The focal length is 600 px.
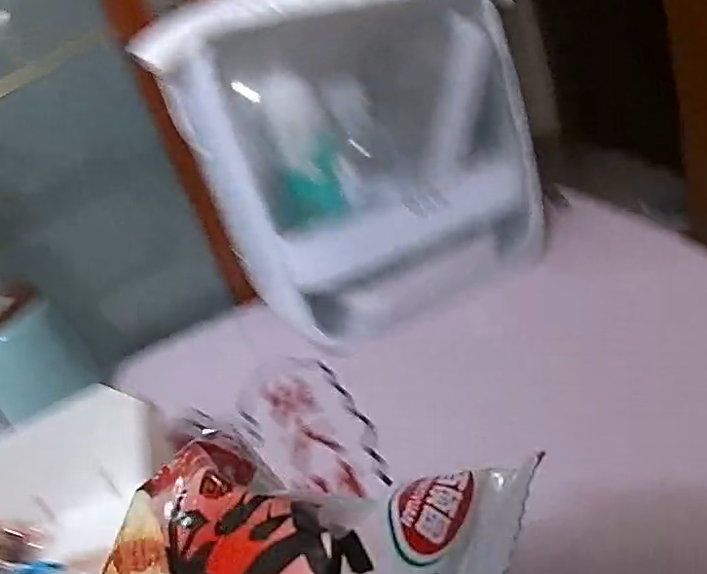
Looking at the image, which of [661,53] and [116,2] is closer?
[116,2]

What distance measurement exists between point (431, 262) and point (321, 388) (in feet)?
0.45

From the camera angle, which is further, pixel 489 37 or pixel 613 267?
pixel 613 267

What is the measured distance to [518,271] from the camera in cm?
54.3

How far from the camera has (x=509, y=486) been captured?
0.09 metres

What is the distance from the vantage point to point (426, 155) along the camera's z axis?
46.9 cm

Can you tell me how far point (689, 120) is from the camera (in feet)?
5.89

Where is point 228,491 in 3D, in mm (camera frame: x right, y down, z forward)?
(-23, 37, 102)

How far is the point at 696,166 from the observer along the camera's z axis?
1.85m

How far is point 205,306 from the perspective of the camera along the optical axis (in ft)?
2.18

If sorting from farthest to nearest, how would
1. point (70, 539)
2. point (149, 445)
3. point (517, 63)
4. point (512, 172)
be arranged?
point (517, 63), point (512, 172), point (70, 539), point (149, 445)

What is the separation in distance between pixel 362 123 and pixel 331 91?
0.111 ft

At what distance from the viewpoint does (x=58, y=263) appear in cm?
58.7

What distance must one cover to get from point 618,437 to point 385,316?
0.721 ft

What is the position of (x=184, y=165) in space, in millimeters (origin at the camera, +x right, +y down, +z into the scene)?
(-167, -130, 586)

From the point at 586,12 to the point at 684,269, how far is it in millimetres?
2523

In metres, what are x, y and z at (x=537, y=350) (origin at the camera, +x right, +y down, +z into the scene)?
(0.137, 0.043, 0.430)

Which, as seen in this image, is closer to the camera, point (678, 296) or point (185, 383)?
point (678, 296)

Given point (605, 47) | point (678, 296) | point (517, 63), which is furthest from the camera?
point (517, 63)

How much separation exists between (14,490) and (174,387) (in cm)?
18.3

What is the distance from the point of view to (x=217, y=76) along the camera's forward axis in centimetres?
38.6

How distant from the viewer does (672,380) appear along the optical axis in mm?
364

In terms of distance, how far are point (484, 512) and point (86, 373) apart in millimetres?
522
